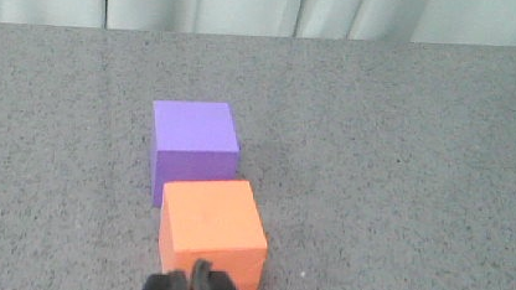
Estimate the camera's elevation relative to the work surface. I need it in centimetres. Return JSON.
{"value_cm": 34.8}

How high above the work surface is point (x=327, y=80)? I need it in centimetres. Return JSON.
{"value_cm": 0.0}

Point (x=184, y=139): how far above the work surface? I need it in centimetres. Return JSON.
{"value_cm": 6.0}

